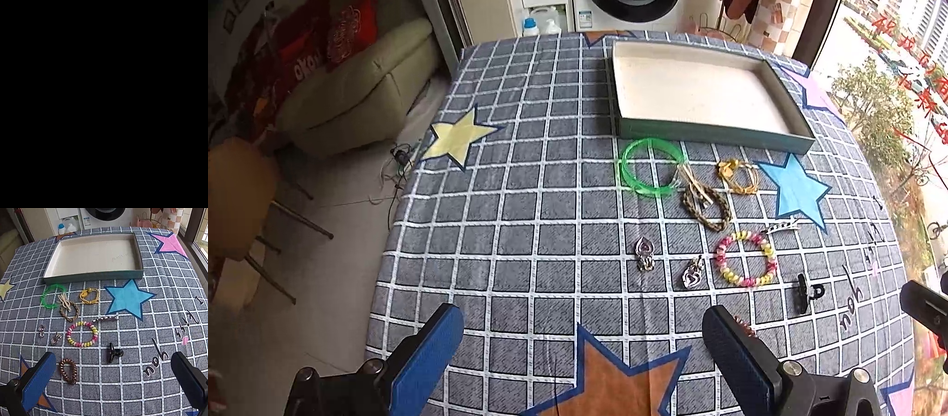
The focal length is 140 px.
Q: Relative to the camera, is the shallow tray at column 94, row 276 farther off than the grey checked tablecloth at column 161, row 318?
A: yep
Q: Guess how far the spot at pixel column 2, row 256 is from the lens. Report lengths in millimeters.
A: around 914 millimeters
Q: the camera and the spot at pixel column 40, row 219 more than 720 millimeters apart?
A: yep
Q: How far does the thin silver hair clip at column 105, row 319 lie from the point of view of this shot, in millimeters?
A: around 316 millimeters
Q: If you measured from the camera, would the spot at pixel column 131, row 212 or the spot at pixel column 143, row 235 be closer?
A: the spot at pixel column 143, row 235
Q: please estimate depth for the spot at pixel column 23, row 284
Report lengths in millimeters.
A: around 418 millimeters
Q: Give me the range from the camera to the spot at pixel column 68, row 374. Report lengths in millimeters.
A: around 267 millimeters
